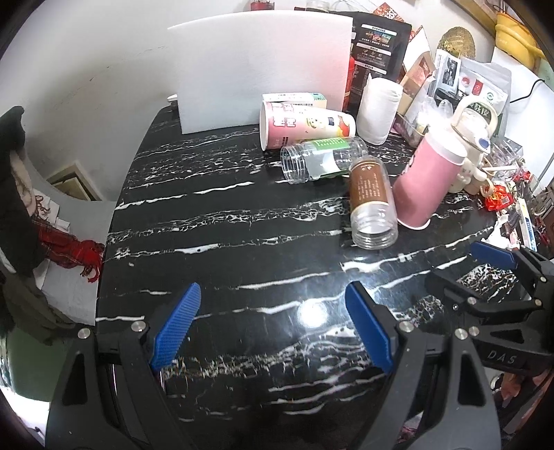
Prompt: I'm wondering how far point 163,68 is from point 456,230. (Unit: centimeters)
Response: around 79.3 cm

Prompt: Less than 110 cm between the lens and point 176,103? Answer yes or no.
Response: yes

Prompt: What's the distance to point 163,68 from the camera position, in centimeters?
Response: around 42.6 cm

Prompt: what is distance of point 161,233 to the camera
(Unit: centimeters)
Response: around 27.0 cm

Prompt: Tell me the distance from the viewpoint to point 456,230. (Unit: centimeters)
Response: around 27.1 cm

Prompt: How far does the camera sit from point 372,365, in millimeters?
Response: around 175 mm

